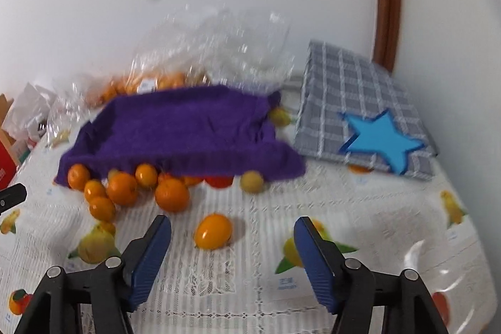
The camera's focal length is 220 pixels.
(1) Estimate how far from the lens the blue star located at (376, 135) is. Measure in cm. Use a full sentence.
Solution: The estimated depth of the blue star located at (376, 135) from the camera is 28.8 centimetres.
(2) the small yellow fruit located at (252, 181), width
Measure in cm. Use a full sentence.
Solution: The estimated width of the small yellow fruit located at (252, 181) is 2.8 centimetres.
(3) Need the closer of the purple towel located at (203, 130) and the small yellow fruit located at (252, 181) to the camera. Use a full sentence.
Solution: From the camera's viewpoint, the closer of the purple towel located at (203, 130) and the small yellow fruit located at (252, 181) is the small yellow fruit.
